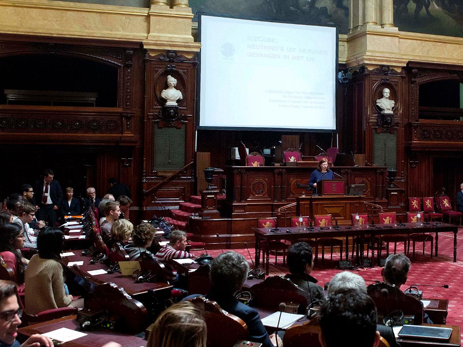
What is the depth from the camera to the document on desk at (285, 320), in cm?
362.5
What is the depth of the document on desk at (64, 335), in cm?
318.4
